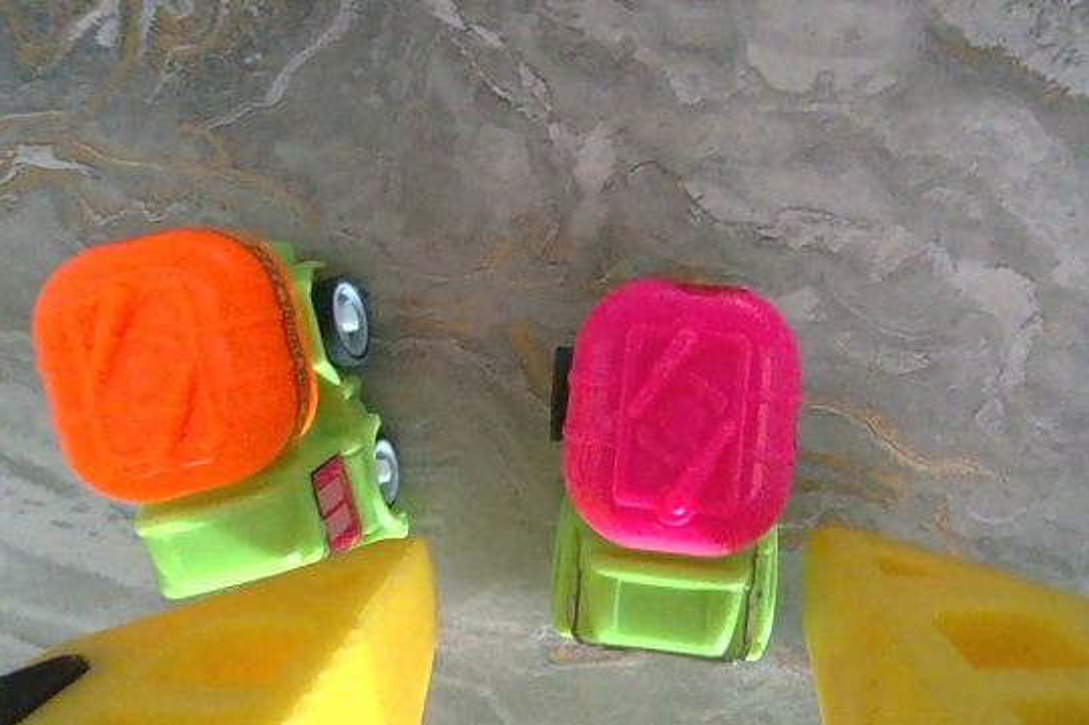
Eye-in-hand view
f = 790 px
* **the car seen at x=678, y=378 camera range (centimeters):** 8
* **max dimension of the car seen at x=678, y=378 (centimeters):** 4
